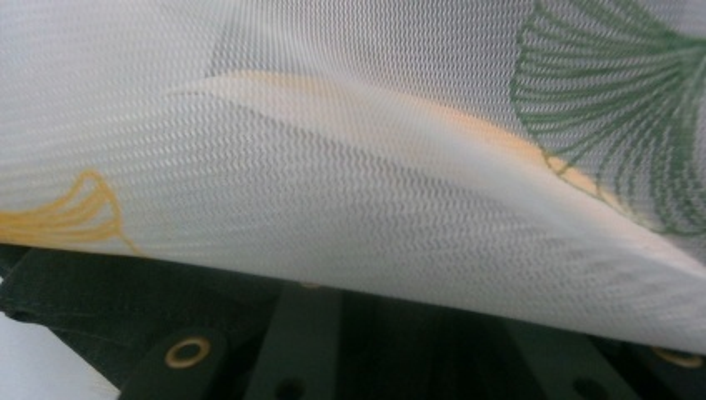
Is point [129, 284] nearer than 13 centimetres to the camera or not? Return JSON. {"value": true}
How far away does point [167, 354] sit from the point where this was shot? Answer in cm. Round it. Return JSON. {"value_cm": 6}
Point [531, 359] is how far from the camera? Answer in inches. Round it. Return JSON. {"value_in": 2}
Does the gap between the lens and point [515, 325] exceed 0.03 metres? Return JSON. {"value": true}
